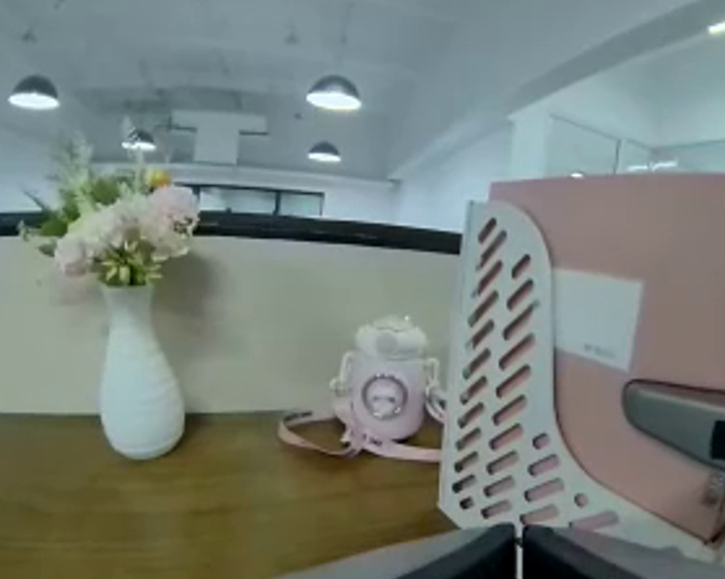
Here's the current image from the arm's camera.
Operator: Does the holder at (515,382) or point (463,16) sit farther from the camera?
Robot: point (463,16)
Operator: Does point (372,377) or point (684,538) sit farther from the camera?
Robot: point (372,377)
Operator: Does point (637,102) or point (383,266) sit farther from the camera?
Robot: point (637,102)
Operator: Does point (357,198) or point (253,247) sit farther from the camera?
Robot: point (357,198)
